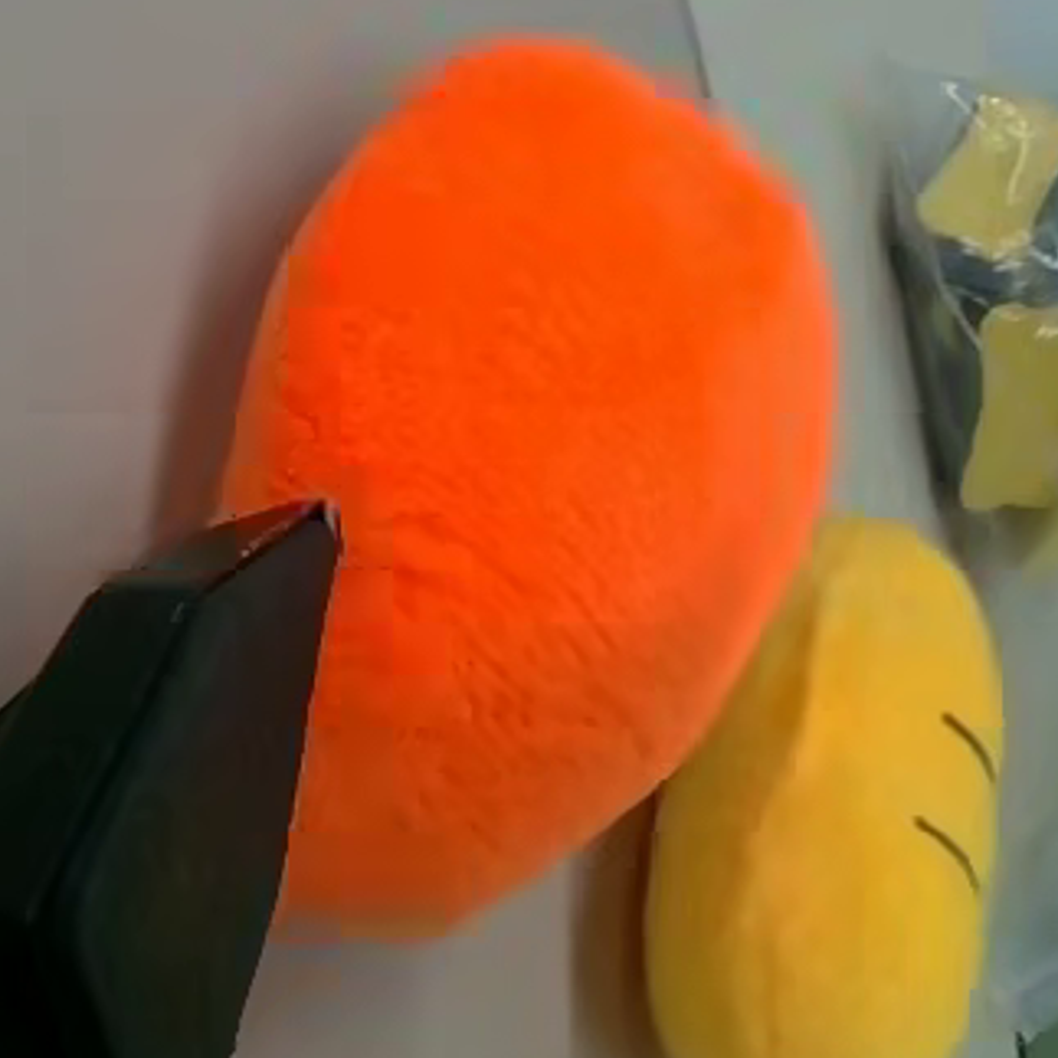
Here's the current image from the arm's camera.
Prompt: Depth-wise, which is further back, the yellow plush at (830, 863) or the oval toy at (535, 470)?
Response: The yellow plush.

